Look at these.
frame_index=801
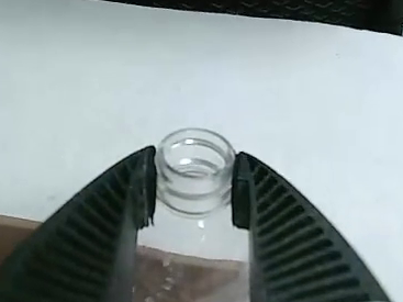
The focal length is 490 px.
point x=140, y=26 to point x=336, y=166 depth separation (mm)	104
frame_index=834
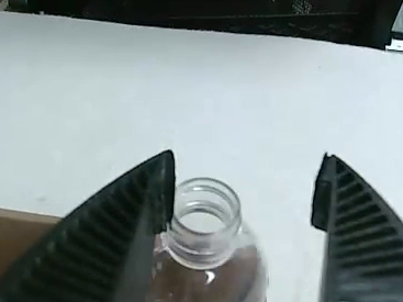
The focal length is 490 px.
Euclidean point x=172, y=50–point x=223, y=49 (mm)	44
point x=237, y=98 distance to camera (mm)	366
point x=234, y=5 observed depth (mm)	577
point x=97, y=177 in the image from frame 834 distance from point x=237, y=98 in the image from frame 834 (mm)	123
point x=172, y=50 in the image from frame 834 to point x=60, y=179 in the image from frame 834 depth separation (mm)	114
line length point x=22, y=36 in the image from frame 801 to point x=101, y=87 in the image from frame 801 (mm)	94
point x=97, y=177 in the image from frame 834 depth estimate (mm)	302
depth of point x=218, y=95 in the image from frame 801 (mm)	348
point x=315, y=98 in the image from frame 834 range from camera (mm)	369
